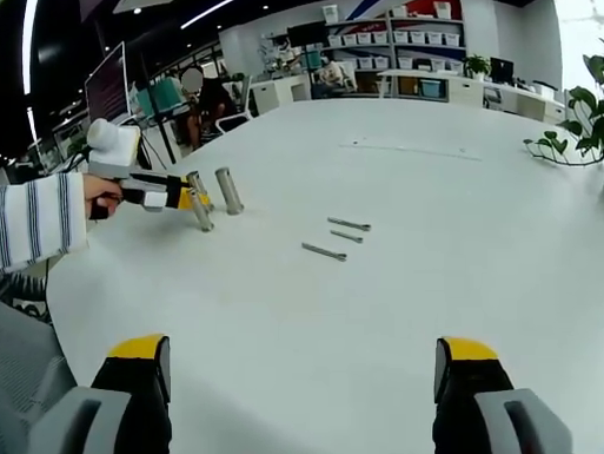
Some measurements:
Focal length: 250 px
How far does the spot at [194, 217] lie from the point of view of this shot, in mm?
351 millimetres

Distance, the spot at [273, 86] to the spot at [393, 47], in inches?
111.1 inches

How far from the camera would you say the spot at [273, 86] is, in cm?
307.8 centimetres

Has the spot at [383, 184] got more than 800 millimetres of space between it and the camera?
no

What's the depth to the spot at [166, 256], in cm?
28.5 centimetres

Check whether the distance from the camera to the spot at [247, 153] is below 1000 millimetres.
yes

